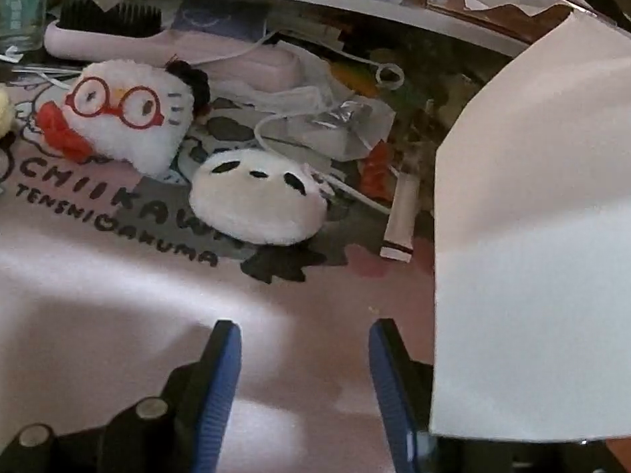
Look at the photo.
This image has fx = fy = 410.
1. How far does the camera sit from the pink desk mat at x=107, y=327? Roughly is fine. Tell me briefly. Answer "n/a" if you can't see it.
Roughly 13 centimeters.
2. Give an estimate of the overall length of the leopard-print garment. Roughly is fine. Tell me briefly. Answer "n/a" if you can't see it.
n/a
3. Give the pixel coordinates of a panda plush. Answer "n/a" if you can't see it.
x=261, y=200
